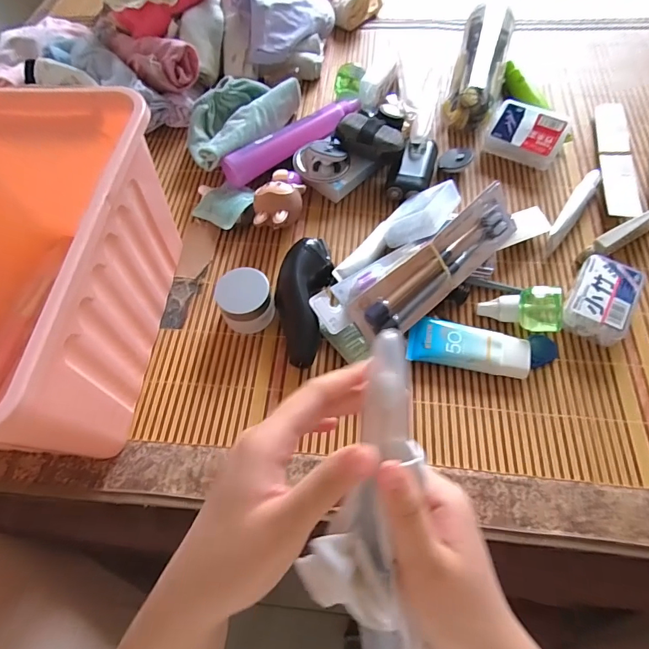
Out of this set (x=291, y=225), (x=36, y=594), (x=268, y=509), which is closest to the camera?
(x=268, y=509)

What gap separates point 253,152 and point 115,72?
0.24 meters

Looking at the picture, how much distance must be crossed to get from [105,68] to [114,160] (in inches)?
14.30

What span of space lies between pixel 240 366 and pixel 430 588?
26.1 centimetres

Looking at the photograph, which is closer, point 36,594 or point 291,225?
point 36,594

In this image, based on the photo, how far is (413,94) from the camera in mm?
534

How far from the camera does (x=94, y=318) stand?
1.004 feet

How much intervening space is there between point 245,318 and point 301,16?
1.503ft

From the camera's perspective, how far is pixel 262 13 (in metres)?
0.53

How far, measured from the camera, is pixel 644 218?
441mm

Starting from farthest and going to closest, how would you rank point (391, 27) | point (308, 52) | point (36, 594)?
point (391, 27), point (308, 52), point (36, 594)

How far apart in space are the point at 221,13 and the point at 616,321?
0.63 meters

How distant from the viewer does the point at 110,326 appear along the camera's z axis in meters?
0.34

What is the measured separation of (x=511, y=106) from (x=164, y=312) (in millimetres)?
482

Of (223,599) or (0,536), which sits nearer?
(223,599)

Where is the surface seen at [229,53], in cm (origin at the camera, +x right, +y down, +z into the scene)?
(-13.4, -38.2, 57.7)

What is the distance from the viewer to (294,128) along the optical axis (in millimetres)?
506

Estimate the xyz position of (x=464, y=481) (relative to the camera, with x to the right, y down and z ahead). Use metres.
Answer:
(0.120, 0.135, 0.358)

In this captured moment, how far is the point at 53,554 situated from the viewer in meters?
0.37

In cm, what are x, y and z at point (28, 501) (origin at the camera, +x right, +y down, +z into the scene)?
(-25.9, 15.5, 35.9)

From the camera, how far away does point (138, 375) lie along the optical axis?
1.302 ft

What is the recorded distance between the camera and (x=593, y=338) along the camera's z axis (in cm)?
41.7

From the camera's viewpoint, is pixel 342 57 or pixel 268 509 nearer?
pixel 268 509
